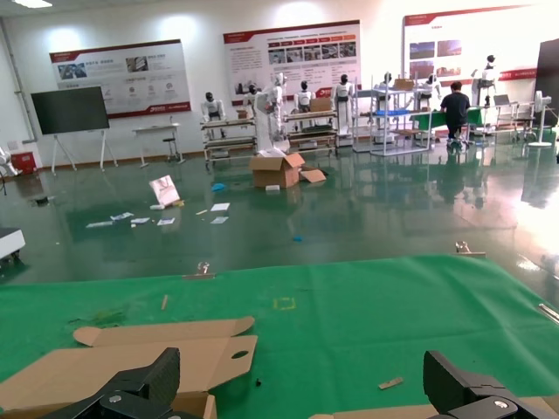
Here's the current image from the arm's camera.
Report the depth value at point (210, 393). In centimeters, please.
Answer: It's roughly 44.5 centimeters from the lens.
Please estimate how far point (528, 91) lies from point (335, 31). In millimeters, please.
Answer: Roughly 3645 millimeters in a straight line.
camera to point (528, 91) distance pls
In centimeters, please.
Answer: I'd estimate 609.9 centimeters.
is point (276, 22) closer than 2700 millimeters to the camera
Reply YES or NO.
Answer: NO.
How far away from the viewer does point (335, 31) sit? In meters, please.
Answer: That's 6.238 meters.
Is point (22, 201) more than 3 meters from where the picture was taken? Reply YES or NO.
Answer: YES.
